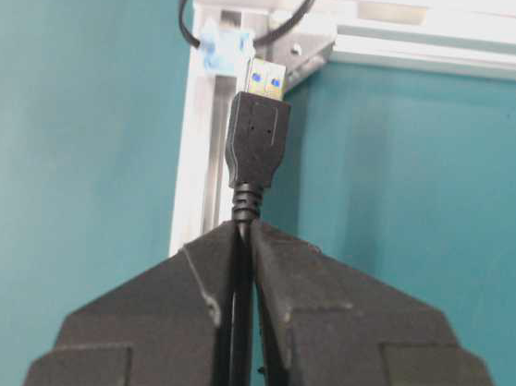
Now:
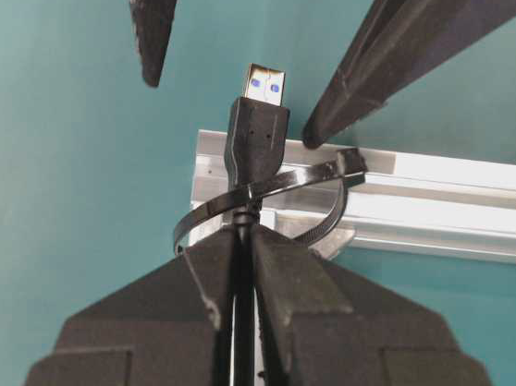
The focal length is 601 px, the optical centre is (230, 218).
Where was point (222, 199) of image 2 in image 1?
moved
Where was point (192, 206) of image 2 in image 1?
[195, 9]
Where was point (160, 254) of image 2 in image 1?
[167, 67]
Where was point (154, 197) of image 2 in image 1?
[162, 20]
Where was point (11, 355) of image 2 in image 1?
[42, 145]
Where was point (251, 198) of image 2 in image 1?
moved
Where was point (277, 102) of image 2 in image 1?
moved
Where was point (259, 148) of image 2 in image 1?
moved
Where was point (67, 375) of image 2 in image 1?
on the gripper
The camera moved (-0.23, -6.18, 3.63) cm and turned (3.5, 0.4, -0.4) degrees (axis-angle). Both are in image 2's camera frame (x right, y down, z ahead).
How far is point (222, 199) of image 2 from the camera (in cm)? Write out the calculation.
In image 1: it moved, so can't triangulate
Depth by eye ≈ 14.3 cm
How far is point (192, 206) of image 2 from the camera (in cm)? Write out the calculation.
In image 1: (195, 9)
Lens distortion: small
With the camera's turn undone = (195, 9) rotated by (-3.5, -0.4, 0.4) degrees = (193, 49)
Parallax in y = 49 - 206 = -157 px
Pixels from centre = 49 - 218 = -169 px
Depth = (focal length · move down - pixels from centre · move ahead) / parallax = (601 · (-6.18) - (-169) · 3.63) / (-157) = (-3714.18 - (-613.47)) / (-157) = -3100.71 / (-157) = 19.7 cm
